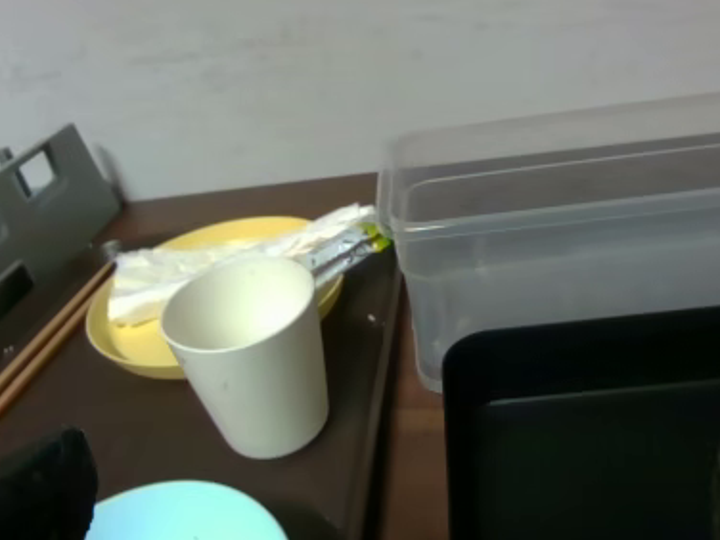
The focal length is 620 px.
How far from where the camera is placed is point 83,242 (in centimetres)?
59.4

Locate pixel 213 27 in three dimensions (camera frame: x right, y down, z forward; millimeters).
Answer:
(-132, -220, 566)

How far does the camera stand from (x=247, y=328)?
13.27 inches

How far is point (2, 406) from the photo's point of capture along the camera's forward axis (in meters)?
0.397

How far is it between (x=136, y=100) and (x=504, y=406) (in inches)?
18.63

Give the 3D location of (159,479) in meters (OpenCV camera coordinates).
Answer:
(-0.102, 0.107, 0.325)

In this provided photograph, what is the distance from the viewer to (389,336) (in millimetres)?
385

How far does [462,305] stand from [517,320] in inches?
1.30

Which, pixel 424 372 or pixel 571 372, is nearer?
pixel 571 372

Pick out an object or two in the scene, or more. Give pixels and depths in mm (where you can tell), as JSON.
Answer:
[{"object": "white cup", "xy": [251, 355], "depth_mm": 273}, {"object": "clear tub", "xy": [684, 203]}]

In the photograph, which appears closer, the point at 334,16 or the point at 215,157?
the point at 334,16

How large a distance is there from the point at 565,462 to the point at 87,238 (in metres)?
0.485

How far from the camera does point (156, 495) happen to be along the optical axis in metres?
0.257

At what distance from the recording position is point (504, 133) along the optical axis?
1.287 ft

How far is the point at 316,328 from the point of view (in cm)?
29.9

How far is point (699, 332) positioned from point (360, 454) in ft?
0.590

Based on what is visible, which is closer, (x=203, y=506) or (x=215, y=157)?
(x=203, y=506)

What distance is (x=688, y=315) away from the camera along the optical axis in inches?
11.72
